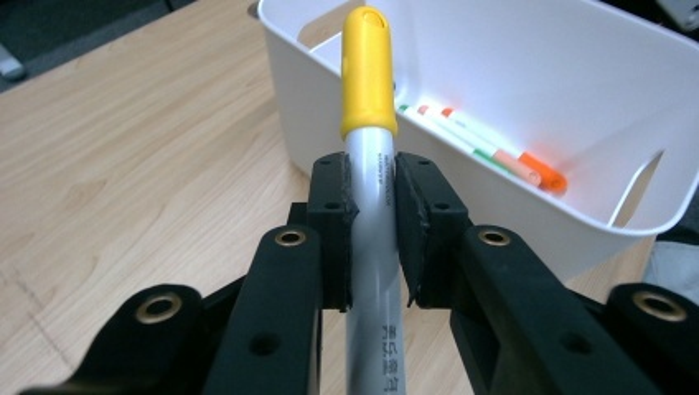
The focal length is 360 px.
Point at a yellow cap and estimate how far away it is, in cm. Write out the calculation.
Pixel: (368, 65)
Endpoints: (342, 73), (391, 73)
Size in pixels = 391 - 342 = 49 px
Physical size: about 1.8 cm
Depth = focal length * physical size / size in pixels = 360 * 1.8 / 49 = 13.2 cm
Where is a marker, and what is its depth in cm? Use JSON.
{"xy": [554, 183], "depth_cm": 31.4}
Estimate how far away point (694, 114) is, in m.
0.21
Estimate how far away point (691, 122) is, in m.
0.21
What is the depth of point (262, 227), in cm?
30.4
